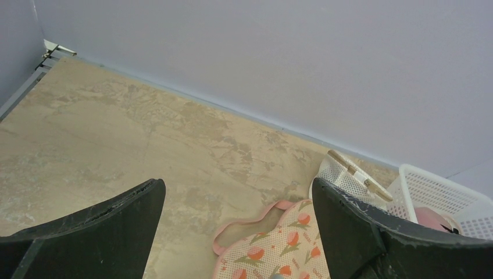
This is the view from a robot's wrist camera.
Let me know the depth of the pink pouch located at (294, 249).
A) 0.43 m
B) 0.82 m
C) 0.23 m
A
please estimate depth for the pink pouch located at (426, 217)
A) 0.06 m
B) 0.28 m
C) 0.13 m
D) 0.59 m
D
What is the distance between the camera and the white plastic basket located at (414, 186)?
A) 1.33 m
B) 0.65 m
B
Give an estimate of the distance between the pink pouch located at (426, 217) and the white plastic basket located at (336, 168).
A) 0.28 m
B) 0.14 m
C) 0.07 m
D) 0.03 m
A
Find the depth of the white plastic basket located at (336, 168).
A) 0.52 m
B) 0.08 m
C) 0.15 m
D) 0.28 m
A
